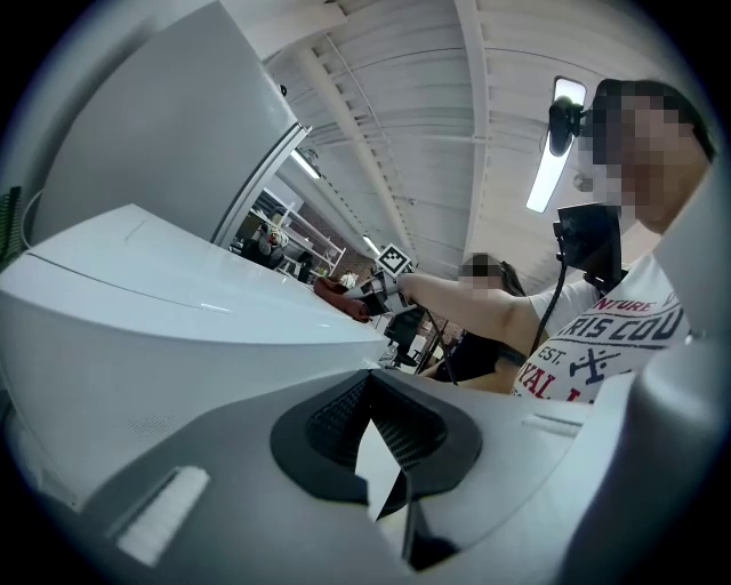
pixel (339, 238) observed depth: 4.28 meters
pixel (252, 246) distance from lens: 1.60 meters
pixel (334, 238) to pixel (418, 217) straight line: 2.13 meters
distance between pixel (326, 207) and pixel (496, 255): 3.87 meters
pixel (457, 167) distance to camera: 1.64 meters
